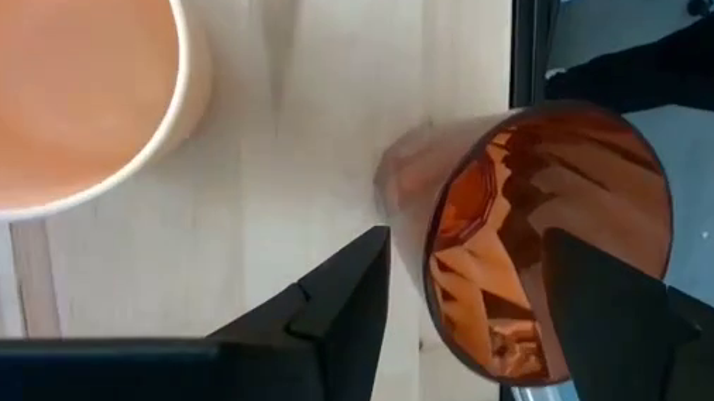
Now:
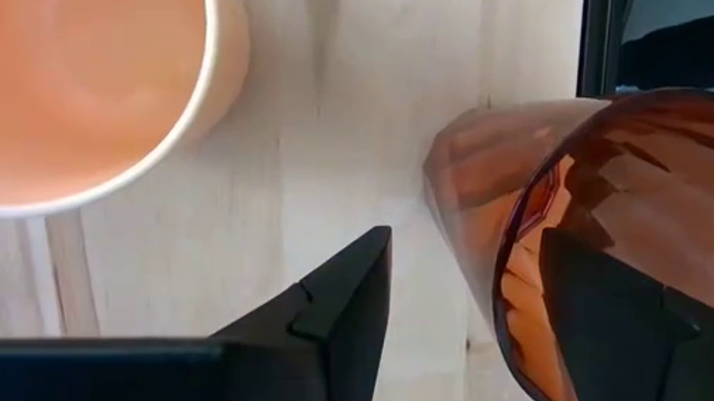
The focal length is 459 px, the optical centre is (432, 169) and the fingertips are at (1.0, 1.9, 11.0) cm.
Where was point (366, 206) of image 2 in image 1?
[321, 219]
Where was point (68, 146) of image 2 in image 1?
[37, 162]
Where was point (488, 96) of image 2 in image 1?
[430, 115]
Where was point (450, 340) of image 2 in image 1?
[404, 342]
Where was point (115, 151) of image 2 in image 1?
[82, 168]
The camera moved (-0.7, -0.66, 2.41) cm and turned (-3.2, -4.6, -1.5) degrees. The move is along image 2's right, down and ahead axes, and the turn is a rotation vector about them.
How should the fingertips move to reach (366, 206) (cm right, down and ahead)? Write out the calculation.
In image 1: (321, 219)
Lens distortion: small
Corrected for the turn = (321, 219) rotated by (3.2, 4.6, 1.5) degrees = (359, 190)
Parallax in y = 190 - 206 = -16 px
Pixels from centre = 190 - 169 = 21 px
Depth = (focal length * move down - pixels from centre * move ahead) / parallax = (459 * (-0.66) - 21 * 2.41) / (-16) = (-302.94 - 50.61) / (-16) = -353.55 / (-16) = 22.1 cm
Right of the camera = (x - centre x) * depth / focal length = (366 - 432) * 22.1 / 459 = -3.2 cm
Down from the camera = (y - centre y) * depth / focal length = (206 - 169) * 22.1 / 459 = 1.8 cm
Offset = (right, down, depth) - fingertips = (-3.2, 1.8, 22.1) - (1.0, 1.9, 11.0) = (-4.2, -0.1, 11.1) cm
Is that point where the fingertips would close? no
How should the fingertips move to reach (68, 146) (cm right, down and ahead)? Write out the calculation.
In image 1: (37, 162)
Lens distortion: small
Corrected for the turn = (37, 162) rotated by (3.2, 4.6, 1.5) degrees = (97, 128)
Parallax in x = 97 - 68 = 29 px
Pixels from centre = 97 - 432 = -335 px
Depth = (focal length * move right - pixels from centre * move ahead) / parallax = (459 * (-0.7) - (-335) * 2.41) / 29 = (-321.3 - (-807.35)) / 29 = 486.05 / 29 = 16.8 cm
Right of the camera ≈ -13.5 cm
Down from the camera ≈ -0.9 cm
Offset = (right, down, depth) - fingertips = (-13.5, -0.9, 16.8) - (1.0, 1.9, 11.0) = (-14.5, -2.8, 5.8) cm
Is that point where the fingertips would close? no
